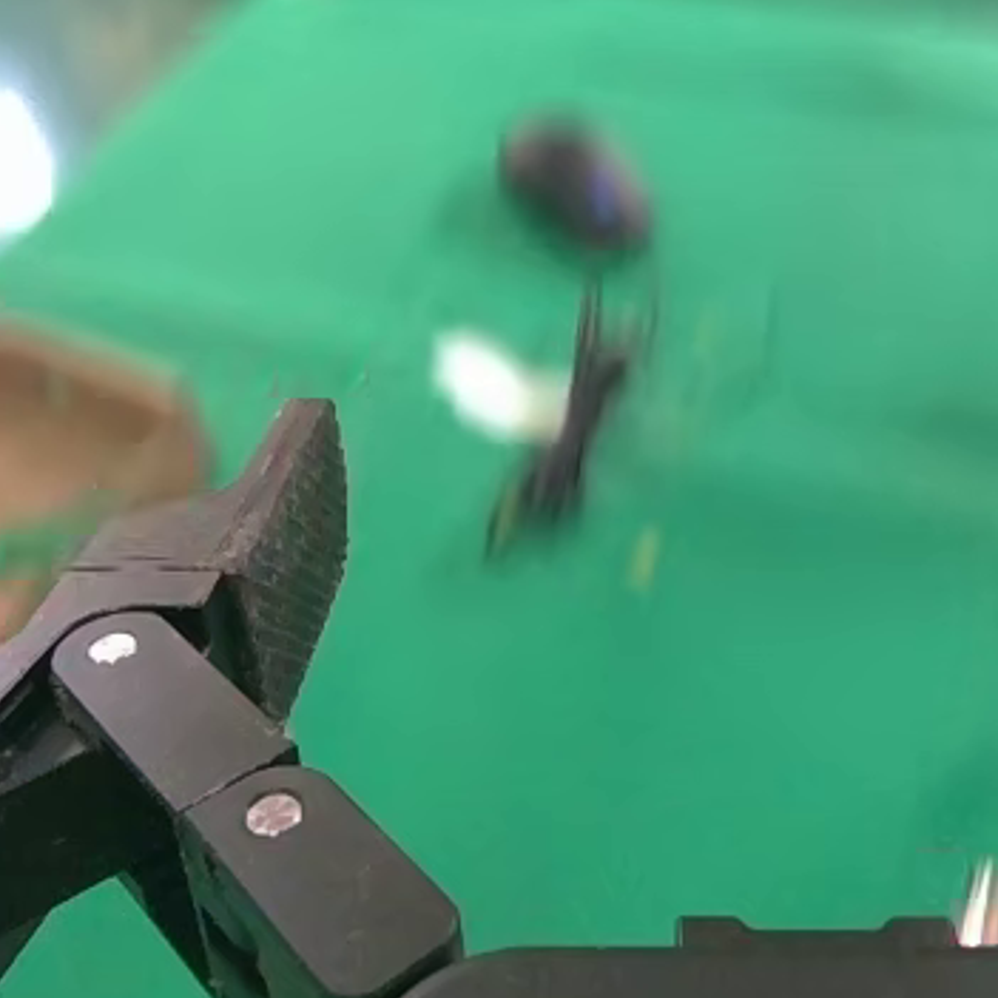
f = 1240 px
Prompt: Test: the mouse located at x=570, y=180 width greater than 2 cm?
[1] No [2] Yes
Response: 2

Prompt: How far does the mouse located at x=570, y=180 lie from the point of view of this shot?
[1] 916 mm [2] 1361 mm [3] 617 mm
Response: 3

